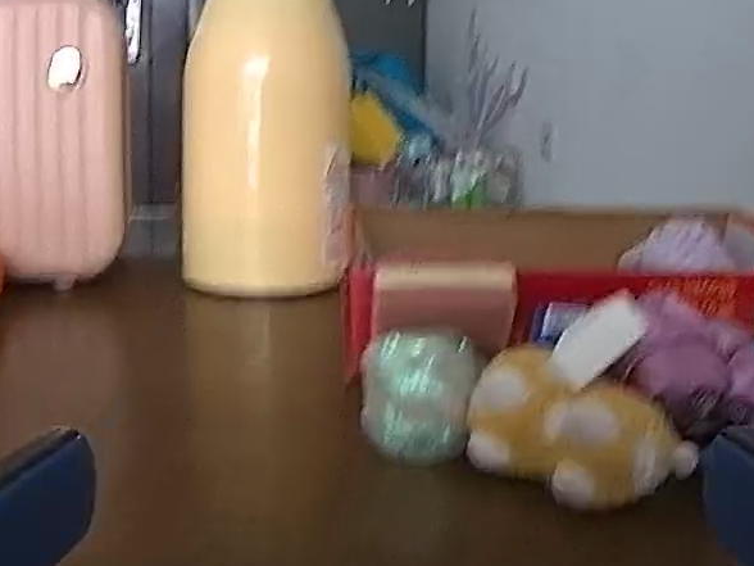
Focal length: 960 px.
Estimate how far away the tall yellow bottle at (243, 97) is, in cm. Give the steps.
True size ≈ 13.5 cm
Endpoints: (183, 97), (349, 99)
Apparent size = sqrt((349 - 183)^2 + (99 - 97)^2) = 166 px
Depth = focal length * true size / apparent size = 960 * 13.5 / 166 = 78.1 cm
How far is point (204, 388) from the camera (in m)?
0.551
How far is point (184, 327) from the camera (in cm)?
66.4
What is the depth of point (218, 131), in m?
0.753
